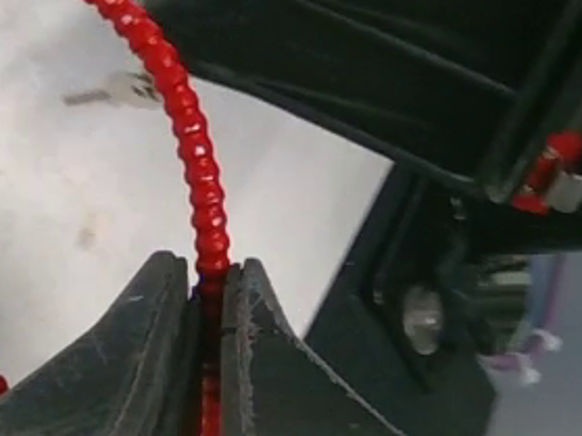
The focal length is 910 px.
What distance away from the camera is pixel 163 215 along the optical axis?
0.29 metres

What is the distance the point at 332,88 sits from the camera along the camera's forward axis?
0.627ft

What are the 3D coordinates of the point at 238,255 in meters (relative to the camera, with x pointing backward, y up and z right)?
(-0.315, -0.013, -0.019)

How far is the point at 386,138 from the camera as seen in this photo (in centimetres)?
19.0

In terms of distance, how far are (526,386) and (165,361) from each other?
0.43 m

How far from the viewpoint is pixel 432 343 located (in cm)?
40.5

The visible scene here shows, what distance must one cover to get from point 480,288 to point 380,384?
9.6 cm

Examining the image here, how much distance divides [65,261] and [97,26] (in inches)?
2.87

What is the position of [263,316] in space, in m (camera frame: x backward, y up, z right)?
(-0.113, -0.012, -0.004)

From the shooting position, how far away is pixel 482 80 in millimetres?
182

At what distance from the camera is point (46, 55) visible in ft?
0.83

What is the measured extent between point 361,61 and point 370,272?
0.647ft

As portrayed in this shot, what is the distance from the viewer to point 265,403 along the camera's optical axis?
0.09 meters

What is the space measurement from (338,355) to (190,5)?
7.98 inches

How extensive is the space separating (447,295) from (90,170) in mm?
210

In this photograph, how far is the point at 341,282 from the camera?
0.36 metres

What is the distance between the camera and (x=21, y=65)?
0.807ft

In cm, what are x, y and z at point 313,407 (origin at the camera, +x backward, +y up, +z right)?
(-8.5, -1.8, 0.2)
